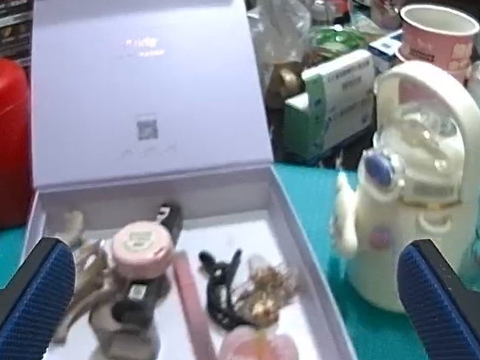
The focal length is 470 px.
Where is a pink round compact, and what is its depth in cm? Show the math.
Position in the image: (142, 246)
Edge pixels: (110, 250), (174, 250)
Size in pixels = 174 - 110 = 64 px
True size ≈ 5.0 cm
Depth = focal length * true size / size in pixels = 470 * 5.0 / 64 = 36.7 cm
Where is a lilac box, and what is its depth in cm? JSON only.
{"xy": [146, 99], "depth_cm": 43.4}
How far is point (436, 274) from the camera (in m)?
0.096
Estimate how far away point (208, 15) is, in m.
0.471
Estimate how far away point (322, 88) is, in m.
0.500
